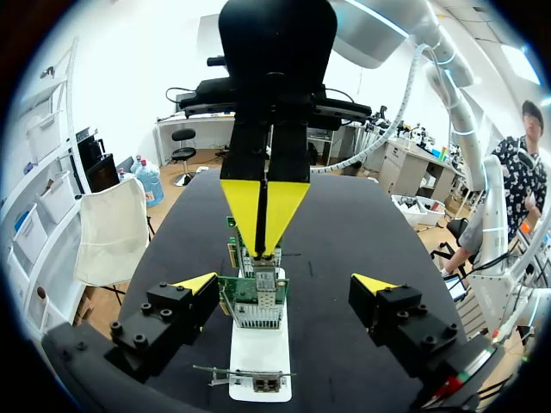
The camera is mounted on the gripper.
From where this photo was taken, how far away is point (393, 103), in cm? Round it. It's roughly 226 cm from the lens.
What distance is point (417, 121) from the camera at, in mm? The depth is 2256 mm.
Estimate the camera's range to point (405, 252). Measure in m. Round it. Looks like 0.37 m.
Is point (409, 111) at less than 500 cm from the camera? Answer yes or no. Yes.
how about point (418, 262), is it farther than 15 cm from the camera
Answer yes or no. Yes.
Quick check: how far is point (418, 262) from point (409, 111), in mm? About 3184 mm.
